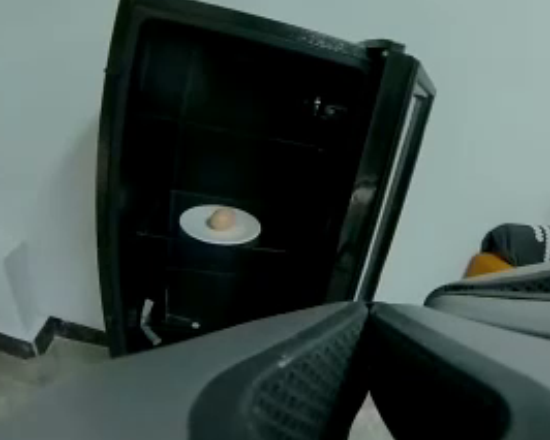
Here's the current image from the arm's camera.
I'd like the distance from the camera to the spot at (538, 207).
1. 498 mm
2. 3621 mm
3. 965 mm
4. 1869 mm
3

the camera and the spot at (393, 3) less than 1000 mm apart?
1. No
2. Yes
2

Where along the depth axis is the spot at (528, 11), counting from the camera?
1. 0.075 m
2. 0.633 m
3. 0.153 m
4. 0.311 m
2

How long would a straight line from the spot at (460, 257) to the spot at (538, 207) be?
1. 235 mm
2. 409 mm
2

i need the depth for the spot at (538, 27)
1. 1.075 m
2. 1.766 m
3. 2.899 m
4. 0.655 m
4

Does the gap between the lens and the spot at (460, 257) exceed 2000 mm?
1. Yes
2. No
2

